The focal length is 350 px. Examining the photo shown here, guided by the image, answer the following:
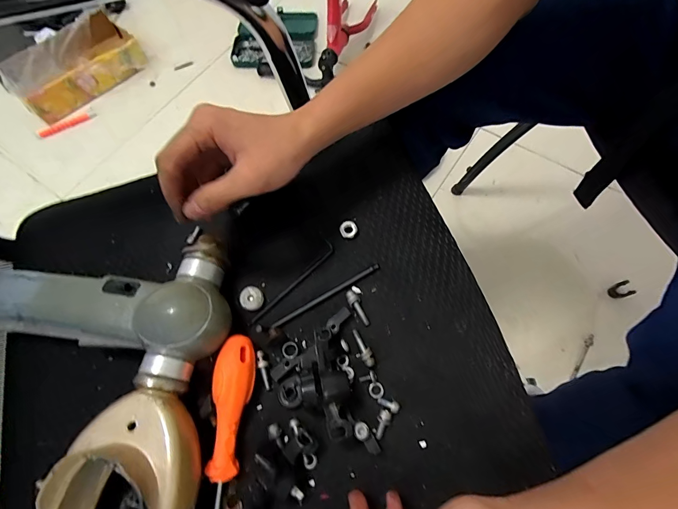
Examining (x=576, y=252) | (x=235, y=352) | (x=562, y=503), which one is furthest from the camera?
(x=576, y=252)

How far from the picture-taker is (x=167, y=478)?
23.8cm

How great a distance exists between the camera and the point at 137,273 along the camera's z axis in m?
0.356

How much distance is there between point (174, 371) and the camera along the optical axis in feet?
0.902

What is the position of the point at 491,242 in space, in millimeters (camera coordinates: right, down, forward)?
(377, -30, 877)

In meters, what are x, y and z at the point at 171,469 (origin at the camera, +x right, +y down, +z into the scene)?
(-0.114, 0.147, 0.242)

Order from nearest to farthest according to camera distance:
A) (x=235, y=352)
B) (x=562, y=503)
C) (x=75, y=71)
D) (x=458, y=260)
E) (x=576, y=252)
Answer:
(x=562, y=503), (x=235, y=352), (x=458, y=260), (x=576, y=252), (x=75, y=71)

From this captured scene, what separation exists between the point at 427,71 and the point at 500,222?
662 millimetres

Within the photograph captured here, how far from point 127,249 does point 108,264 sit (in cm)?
2.2

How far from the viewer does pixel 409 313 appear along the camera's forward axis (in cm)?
31.6

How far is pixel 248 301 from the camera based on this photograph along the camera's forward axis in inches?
12.94

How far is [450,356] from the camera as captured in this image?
11.85 inches

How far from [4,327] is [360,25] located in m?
1.100

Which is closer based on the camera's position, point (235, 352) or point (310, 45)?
point (235, 352)

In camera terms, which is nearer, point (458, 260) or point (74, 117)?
point (458, 260)

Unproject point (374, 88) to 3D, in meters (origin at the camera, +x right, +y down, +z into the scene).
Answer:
(0.030, -0.140, 0.300)

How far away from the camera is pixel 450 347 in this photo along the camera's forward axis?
0.304m

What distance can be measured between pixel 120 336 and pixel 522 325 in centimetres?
77.2

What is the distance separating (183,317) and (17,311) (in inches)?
6.43

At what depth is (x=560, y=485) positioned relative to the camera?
19.1 centimetres

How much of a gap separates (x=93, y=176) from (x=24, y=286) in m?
0.774

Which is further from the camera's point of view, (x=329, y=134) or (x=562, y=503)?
(x=329, y=134)

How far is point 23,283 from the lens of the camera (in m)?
0.328
